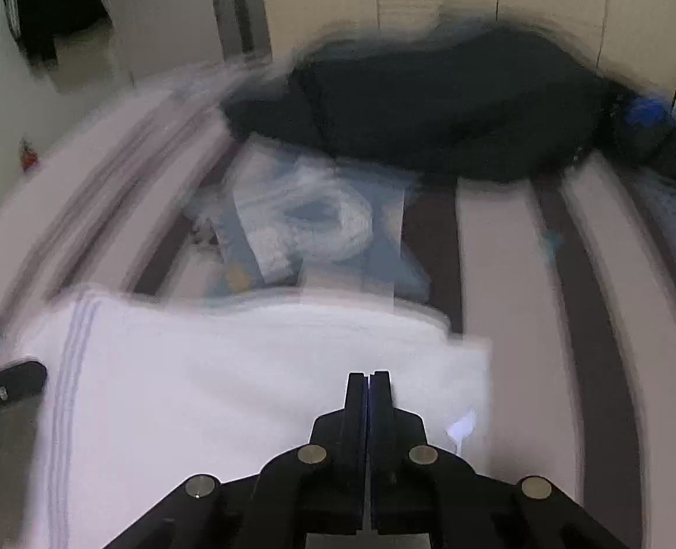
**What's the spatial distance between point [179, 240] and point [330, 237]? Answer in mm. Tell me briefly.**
125 mm or so.

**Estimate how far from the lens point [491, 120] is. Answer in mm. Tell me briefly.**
Roughly 249 mm.

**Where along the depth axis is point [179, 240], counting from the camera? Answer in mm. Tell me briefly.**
Maybe 270 mm.

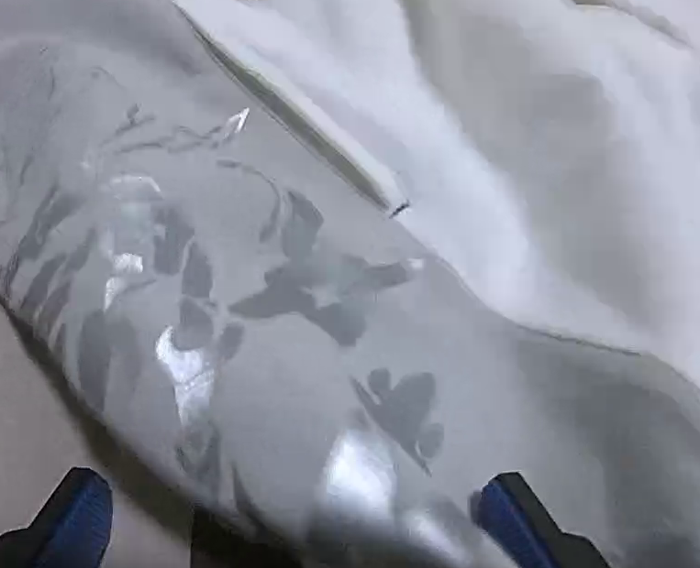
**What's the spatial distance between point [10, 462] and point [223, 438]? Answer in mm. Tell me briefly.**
46 mm or so.

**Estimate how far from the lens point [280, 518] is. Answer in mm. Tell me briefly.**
Roughly 90 mm.

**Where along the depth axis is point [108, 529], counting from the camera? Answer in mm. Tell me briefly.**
Maybe 92 mm.

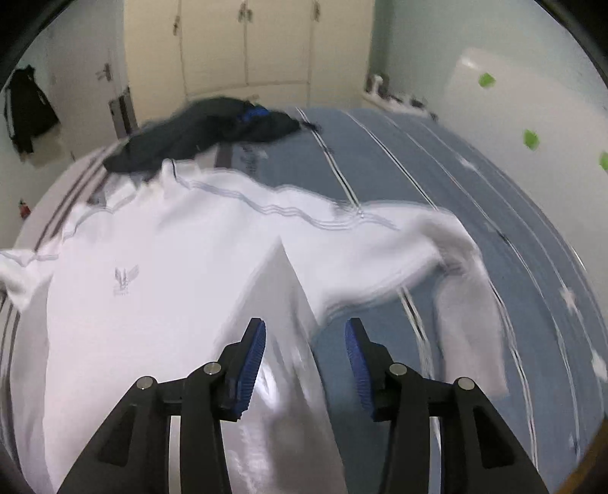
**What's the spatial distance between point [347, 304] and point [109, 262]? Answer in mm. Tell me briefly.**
333 mm or so.

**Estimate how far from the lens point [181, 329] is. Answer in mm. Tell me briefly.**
Roughly 216 mm.

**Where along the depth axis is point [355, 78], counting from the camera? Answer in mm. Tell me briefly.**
Maybe 1158 mm.

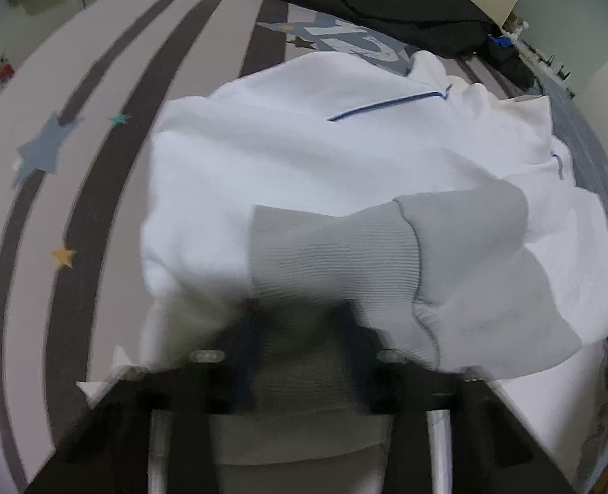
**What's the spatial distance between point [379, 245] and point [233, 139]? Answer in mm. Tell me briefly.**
103 mm or so.

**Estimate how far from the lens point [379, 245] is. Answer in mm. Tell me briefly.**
Roughly 114 mm.

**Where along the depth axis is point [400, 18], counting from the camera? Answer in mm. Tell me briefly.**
Maybe 266 mm.

